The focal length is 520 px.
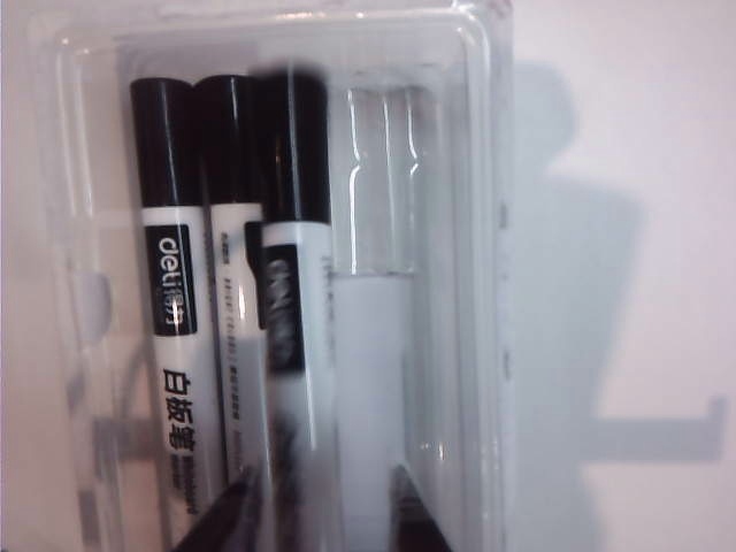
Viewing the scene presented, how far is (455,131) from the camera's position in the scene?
0.452 feet

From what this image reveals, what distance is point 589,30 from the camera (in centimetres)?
13.7

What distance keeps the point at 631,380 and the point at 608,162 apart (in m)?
0.061

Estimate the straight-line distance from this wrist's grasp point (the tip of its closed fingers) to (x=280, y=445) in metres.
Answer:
0.030

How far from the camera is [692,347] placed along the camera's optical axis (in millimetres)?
146

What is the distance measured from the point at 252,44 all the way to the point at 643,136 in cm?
10.6

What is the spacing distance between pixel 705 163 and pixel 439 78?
2.93 inches

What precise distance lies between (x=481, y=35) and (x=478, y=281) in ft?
0.210

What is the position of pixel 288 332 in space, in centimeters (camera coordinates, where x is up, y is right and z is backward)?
(-1.4, -2.0, -12.2)

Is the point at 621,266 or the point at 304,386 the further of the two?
the point at 621,266

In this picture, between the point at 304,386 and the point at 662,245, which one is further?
the point at 662,245

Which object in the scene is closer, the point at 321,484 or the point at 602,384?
the point at 321,484

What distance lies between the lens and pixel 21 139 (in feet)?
0.461

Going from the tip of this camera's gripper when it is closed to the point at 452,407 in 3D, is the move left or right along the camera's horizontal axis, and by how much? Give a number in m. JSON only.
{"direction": "right", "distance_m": 0.030}

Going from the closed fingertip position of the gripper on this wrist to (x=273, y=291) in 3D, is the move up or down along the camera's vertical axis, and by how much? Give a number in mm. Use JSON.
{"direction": "up", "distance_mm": 33}

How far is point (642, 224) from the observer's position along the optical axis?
142mm

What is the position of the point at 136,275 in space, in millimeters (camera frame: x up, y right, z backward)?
(0, -65, -144)

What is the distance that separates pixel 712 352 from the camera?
0.478 feet

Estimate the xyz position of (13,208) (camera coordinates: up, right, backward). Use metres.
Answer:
(0.018, -0.098, -0.142)

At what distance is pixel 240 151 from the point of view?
12.4 cm

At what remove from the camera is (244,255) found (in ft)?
0.413

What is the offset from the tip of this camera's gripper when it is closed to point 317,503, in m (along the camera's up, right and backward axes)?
(-0.017, -0.004, -0.028)

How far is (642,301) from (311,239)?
0.303ft

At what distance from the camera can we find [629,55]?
0.451ft

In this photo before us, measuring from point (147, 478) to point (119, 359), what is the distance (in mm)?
35
